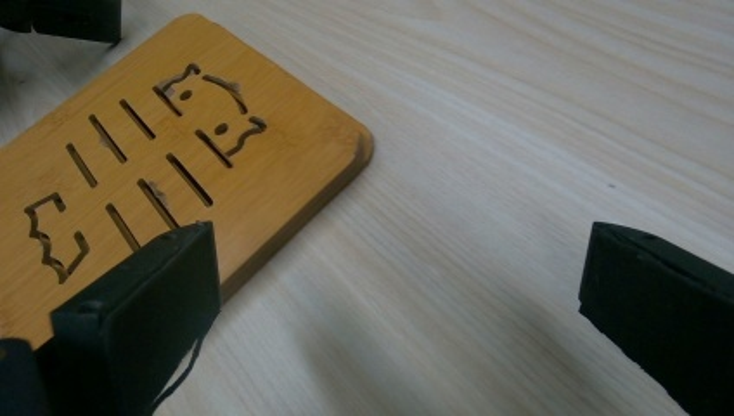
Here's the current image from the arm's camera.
Calculate the distance from the surface at (599, 347) to the surface at (305, 47).
1. 0.08 m
2. 0.17 m
Answer: 2
Calculate the distance from the surface at (189, 49) to the surface at (52, 226).
1. 0.07 m
2. 0.15 m
3. 0.10 m
Answer: 3
Calculate the distance from the surface at (603, 101) to the surface at (108, 250).
1. 0.19 m
2. 0.10 m
3. 0.03 m
4. 0.05 m
Answer: 1
For this image, determine the depth of the surface at (336, 115).
1. 0.05 m
2. 0.08 m
3. 0.14 m
4. 0.03 m
Answer: 3
depth from camera for the surface at (189, 49)
1. 0.45 m
2. 0.29 m
3. 0.18 m
4. 0.72 m
Answer: 3
The surface at (52, 226) — depth?
1. 1.03 m
2. 0.28 m
3. 0.54 m
4. 0.15 m
Answer: 4
please estimate depth for the surface at (305, 47)
1. 0.38 m
2. 1.67 m
3. 0.18 m
4. 0.80 m
Answer: 3
